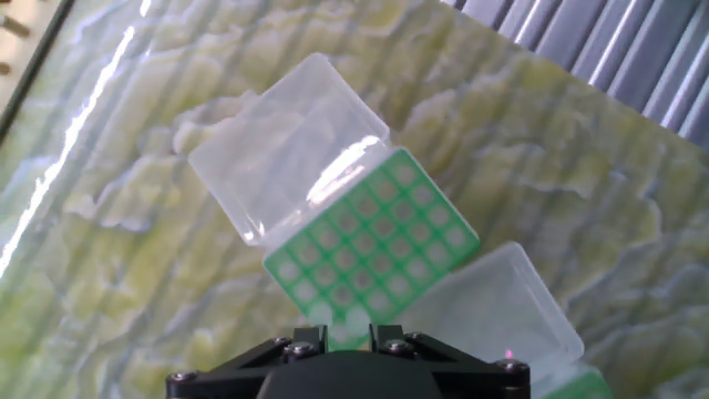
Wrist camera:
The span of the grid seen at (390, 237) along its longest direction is 11.9 cm.
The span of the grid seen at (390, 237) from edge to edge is 8.2 cm.
